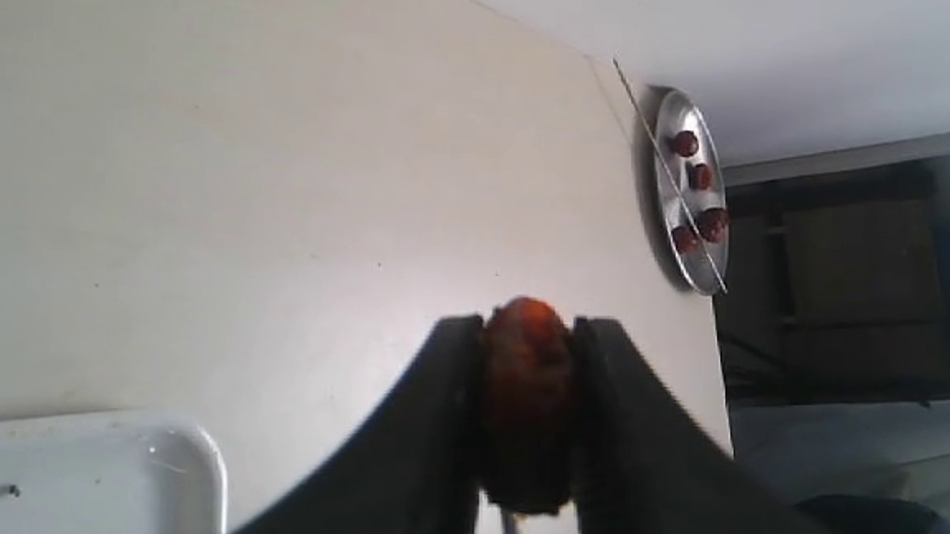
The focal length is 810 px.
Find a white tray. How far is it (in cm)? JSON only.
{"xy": [119, 495], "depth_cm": 26.2}
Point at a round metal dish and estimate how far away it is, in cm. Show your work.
Position in the image: (678, 114)
Edges: (678, 91), (703, 292)
Apparent size = sqrt((703 - 678)^2 + (292 - 91)^2) = 203 px
Actual size: about 20.0 cm
Depth = focal length * actual size / apparent size = 810 * 20.0 / 203 = 79.8 cm
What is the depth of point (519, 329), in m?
0.105
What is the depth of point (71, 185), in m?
0.267
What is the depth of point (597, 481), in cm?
9.3
